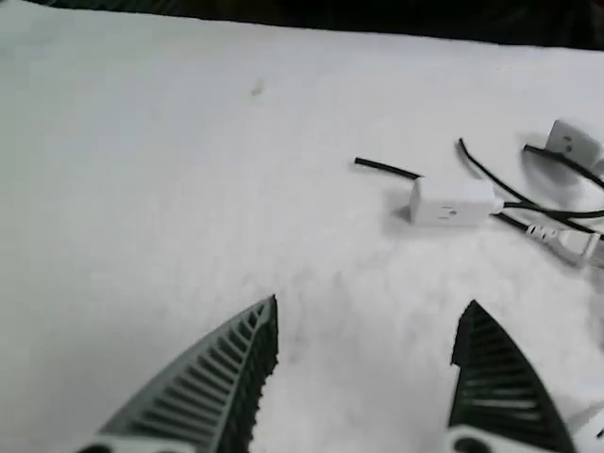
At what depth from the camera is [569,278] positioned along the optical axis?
227 millimetres

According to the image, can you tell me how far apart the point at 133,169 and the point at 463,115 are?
21.8 cm

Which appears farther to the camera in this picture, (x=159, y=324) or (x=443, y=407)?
(x=159, y=324)

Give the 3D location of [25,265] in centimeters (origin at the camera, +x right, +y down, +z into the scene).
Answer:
(-14.5, 2.4, 23.4)

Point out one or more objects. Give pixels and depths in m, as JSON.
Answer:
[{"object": "loose white plug", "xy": [566, 240], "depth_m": 0.237}]

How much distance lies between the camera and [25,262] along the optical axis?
0.234m

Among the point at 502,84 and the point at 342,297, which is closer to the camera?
the point at 342,297

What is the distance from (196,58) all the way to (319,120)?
0.372ft

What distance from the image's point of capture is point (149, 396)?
0.086 metres

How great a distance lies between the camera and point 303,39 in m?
0.336

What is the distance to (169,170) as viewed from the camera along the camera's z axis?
0.881ft

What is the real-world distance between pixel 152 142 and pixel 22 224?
0.089 metres

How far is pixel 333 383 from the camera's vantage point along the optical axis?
19.9 centimetres

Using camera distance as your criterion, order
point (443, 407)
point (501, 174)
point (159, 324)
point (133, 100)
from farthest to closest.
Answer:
point (133, 100) > point (501, 174) > point (159, 324) > point (443, 407)

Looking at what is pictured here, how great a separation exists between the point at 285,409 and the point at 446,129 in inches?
7.81

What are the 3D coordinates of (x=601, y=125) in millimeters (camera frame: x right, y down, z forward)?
(204, -64, 283)

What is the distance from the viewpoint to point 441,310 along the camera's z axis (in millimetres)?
218

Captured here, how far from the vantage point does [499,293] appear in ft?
0.729
